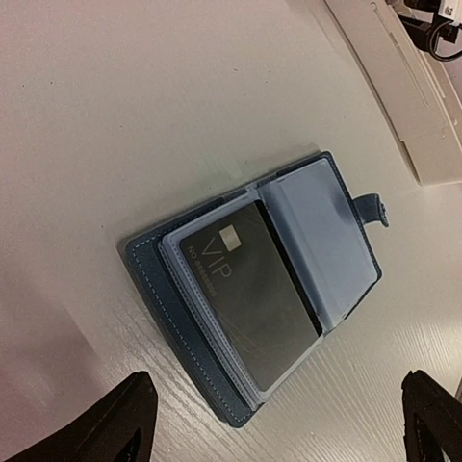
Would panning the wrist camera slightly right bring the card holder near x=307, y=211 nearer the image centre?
yes
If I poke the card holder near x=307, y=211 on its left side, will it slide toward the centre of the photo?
no
